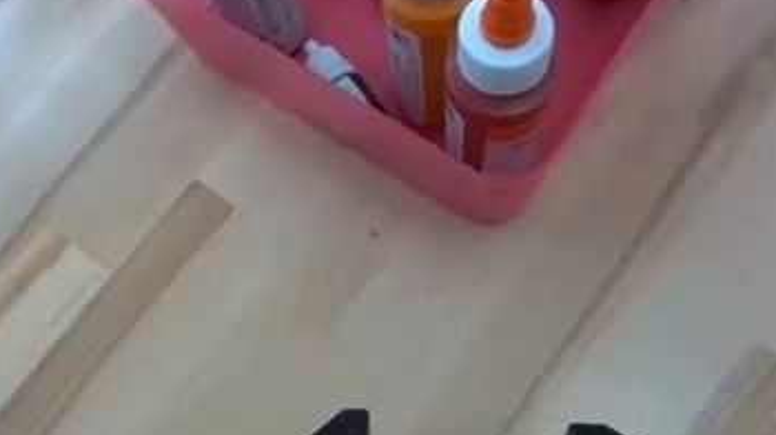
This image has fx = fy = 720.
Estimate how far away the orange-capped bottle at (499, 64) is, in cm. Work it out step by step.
True span ≈ 2.8 cm
Edges: (453, 60), (551, 69)
Span in pixels = √((551 - 453)² + (69 - 60)²) = 98 px
Distance = focal length · true span / span in pixels = 720 · 2.8 / 98 = 20.6 cm
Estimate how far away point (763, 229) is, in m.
0.28
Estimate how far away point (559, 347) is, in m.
0.28
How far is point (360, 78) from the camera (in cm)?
29.2
